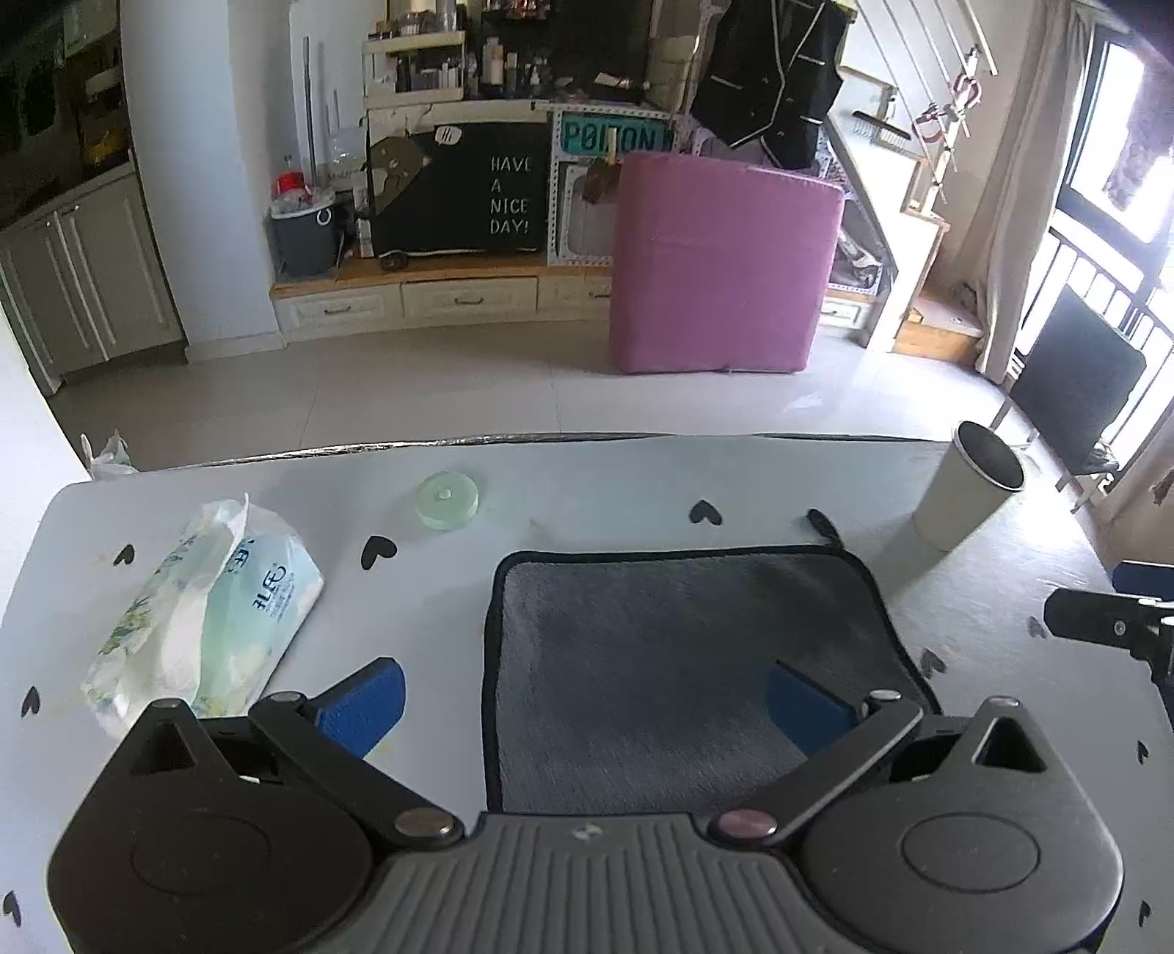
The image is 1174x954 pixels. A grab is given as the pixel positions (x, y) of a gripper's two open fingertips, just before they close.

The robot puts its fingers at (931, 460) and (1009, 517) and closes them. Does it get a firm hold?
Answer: Yes

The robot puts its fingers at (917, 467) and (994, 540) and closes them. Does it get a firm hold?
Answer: No

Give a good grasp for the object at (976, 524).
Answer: [[939, 445], [1011, 511]]

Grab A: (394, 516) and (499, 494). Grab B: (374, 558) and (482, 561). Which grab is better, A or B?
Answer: A

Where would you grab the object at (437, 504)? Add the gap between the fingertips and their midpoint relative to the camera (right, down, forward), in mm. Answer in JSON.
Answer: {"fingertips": [[404, 511], [489, 496]], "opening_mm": 68, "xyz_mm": [-108, -24, 416]}

